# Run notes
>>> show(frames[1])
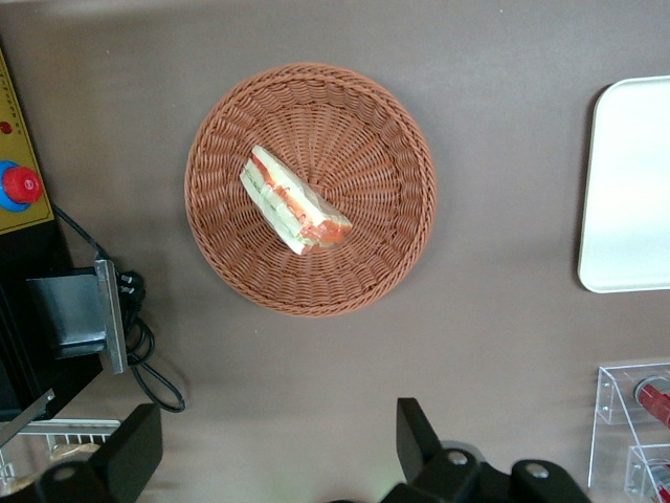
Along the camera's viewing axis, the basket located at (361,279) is 53 centimetres out.
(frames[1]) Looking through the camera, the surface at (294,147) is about 49 centimetres away.
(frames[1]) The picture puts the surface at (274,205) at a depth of 44 centimetres.
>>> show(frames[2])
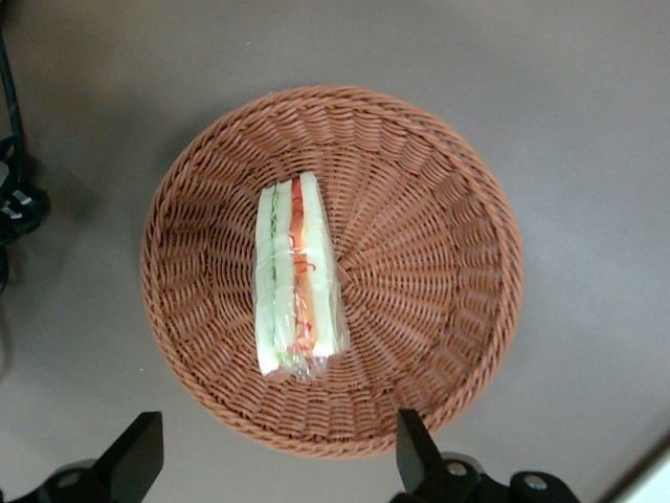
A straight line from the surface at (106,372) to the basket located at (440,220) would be 36 centimetres long.
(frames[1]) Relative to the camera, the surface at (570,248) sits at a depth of 54 centimetres.
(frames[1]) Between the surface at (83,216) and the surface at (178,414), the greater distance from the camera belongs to the surface at (178,414).
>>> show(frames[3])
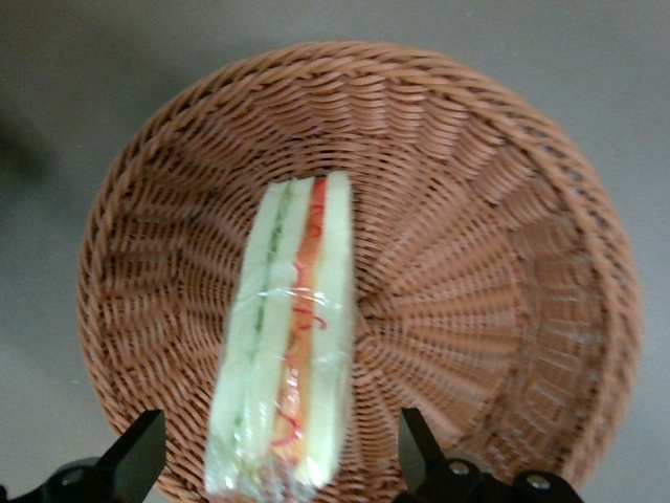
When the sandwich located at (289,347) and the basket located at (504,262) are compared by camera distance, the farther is the basket.
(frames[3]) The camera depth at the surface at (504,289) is 23 centimetres.
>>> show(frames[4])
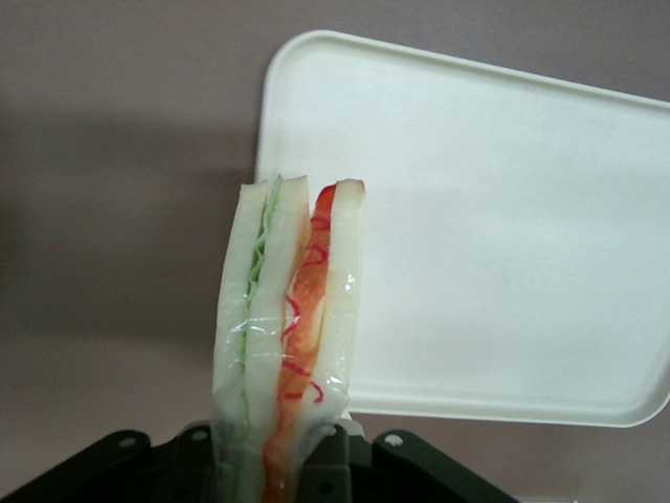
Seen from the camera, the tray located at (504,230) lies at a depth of 29 centimetres.
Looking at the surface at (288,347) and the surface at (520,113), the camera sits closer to the surface at (288,347).
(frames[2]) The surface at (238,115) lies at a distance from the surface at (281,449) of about 27 centimetres.
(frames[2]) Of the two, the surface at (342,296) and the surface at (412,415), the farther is the surface at (342,296).
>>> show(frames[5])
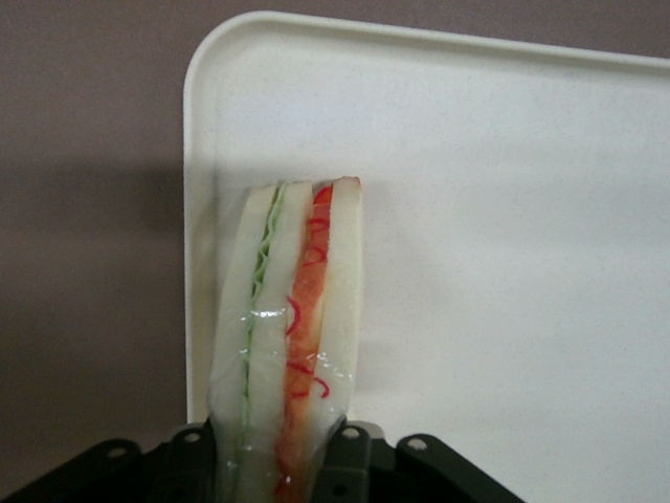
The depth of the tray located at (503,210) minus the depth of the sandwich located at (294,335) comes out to 7 centimetres.
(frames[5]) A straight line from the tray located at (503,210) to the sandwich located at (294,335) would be 12 centimetres long.
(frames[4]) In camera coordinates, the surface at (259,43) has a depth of 24 centimetres.
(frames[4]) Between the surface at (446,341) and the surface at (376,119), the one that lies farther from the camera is the surface at (446,341).
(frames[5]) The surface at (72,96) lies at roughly 17 centimetres from the camera.
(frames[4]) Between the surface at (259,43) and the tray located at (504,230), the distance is 21 centimetres.
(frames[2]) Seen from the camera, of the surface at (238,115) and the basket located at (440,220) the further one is the basket located at (440,220).
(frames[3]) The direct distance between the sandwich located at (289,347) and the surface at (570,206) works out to 14 centimetres.
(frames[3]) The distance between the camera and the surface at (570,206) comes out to 18 centimetres.
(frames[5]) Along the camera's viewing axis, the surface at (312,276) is 13 centimetres out.
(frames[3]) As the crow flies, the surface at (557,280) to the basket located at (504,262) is 3 centimetres.
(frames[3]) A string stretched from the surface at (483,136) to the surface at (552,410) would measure 15 centimetres.
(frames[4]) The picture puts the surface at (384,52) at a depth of 24 centimetres.
